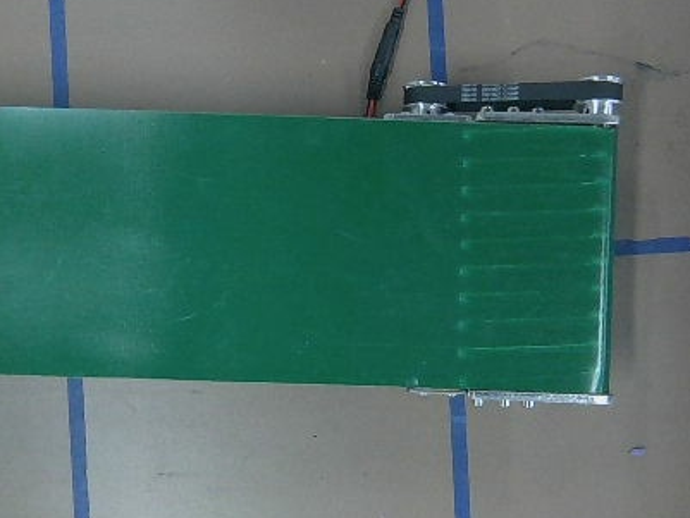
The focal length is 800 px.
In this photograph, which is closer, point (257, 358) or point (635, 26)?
point (257, 358)

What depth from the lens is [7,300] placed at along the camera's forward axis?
44.9 cm

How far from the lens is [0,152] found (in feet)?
1.48

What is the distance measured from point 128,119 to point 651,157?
0.33 m

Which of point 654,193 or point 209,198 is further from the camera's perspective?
point 654,193

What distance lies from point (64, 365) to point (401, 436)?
211 millimetres

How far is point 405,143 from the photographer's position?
44.8cm

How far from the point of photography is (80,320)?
0.45 metres

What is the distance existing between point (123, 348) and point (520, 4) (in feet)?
1.08

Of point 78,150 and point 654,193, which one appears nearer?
point 78,150

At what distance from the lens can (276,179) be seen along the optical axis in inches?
17.69

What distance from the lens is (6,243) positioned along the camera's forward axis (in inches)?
17.73

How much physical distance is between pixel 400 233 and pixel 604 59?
19.1 cm

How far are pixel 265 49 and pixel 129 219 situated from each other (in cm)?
15.0

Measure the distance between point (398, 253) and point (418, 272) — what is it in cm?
1.6

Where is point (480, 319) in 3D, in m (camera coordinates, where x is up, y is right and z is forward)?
(-0.034, 0.076, 0.445)

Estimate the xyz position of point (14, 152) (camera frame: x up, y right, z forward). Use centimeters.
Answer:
(6.0, -18.6, 45.2)

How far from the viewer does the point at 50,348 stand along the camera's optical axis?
0.45 metres

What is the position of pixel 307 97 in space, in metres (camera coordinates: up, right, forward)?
(0.104, -0.024, 0.517)

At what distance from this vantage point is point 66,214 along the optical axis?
45.1 centimetres

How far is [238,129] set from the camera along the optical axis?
0.45m
